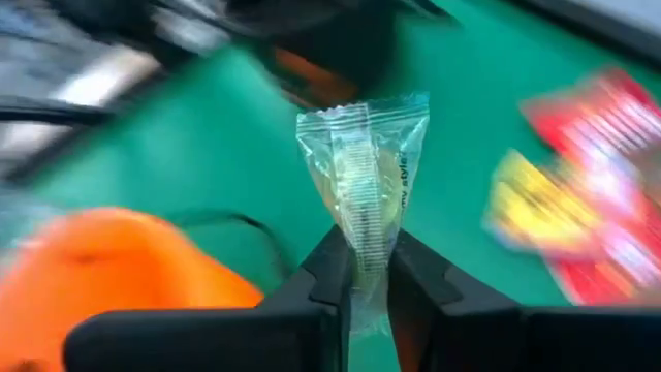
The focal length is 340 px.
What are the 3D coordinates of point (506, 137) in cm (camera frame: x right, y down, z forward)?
(14.5, -3.9, 27.3)

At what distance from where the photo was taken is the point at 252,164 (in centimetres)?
36.2

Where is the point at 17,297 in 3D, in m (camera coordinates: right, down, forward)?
(-0.212, 0.075, 0.226)

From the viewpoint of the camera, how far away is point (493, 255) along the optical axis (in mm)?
237

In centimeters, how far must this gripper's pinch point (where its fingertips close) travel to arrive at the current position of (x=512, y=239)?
17.6

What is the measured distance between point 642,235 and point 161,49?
56.8 cm

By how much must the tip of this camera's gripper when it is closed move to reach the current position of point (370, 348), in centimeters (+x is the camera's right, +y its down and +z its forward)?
(1.8, 9.7, 12.9)

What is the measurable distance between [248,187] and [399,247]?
0.930 feet

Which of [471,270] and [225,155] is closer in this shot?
[471,270]

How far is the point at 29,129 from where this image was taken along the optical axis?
21.09 inches

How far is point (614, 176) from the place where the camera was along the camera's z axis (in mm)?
224

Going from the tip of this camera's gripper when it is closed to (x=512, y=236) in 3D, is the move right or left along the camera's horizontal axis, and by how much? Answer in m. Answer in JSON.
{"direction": "right", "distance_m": 0.120}

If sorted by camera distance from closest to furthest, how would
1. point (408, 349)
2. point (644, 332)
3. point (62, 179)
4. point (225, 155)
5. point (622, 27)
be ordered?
point (644, 332), point (408, 349), point (622, 27), point (225, 155), point (62, 179)

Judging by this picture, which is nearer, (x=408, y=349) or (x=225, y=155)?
(x=408, y=349)

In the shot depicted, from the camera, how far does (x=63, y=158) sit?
1.679ft

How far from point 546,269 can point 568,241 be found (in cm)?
2.3

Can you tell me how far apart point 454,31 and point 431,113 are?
0.11 meters

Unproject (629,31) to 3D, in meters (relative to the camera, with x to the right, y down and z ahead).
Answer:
(0.238, -0.123, 0.265)

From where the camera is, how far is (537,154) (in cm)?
25.7

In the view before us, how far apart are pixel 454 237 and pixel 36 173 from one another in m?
0.62

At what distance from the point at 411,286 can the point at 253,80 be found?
40.8 cm

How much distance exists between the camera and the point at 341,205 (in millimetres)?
92

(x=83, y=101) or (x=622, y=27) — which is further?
(x=83, y=101)

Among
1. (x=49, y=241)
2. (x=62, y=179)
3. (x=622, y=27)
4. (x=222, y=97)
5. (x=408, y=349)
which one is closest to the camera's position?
(x=408, y=349)

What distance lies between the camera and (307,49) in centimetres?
26.9

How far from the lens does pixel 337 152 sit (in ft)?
0.31

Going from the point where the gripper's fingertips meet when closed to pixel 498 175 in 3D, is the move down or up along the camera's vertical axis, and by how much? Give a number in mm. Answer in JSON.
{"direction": "up", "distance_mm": 27}
